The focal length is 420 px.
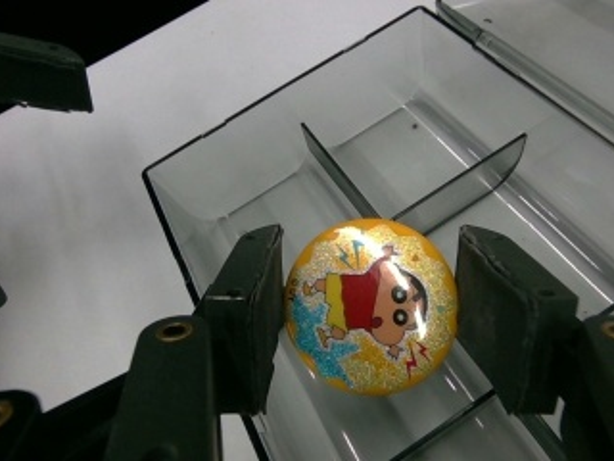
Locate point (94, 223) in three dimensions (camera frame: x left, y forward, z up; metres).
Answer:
(0.102, 0.209, 0.003)

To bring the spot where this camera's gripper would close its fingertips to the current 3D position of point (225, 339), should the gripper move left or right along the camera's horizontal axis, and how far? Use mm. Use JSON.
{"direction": "left", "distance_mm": 29}

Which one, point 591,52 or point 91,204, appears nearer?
point 591,52

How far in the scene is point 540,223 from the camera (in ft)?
0.474

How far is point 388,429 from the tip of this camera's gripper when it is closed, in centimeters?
5.9

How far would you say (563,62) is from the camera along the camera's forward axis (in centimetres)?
17.7

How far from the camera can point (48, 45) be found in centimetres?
16.1

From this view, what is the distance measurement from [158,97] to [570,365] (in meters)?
0.241

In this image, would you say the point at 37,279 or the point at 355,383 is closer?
the point at 355,383

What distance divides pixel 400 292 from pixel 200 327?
0.132ft

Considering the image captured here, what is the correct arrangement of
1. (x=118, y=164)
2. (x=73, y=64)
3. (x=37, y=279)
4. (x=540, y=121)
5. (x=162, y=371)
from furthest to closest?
(x=118, y=164)
(x=37, y=279)
(x=73, y=64)
(x=540, y=121)
(x=162, y=371)

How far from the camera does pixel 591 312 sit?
0.413ft

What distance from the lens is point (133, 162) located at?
223 millimetres

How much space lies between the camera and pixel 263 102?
152 mm

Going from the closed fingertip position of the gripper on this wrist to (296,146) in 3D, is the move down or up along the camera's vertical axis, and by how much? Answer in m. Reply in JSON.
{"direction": "up", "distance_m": 0.041}

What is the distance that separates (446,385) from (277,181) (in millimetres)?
106

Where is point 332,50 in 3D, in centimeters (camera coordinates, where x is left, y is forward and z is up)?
(-1.4, 22.2, 9.6)

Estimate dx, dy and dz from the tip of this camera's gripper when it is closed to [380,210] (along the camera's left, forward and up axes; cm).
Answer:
(-1.4, 5.4, 1.4)

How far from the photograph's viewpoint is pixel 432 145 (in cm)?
17.4

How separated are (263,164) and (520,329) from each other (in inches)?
5.04

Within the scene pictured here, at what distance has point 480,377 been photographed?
0.413ft

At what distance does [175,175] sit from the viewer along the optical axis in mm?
157

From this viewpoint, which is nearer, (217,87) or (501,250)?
(501,250)

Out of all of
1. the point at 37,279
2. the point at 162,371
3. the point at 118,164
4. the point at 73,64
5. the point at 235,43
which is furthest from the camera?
the point at 235,43

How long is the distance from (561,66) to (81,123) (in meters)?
0.255

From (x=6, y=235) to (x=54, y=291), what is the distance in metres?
0.053

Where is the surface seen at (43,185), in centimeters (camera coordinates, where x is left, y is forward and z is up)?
(14.2, 23.3, 2.4)
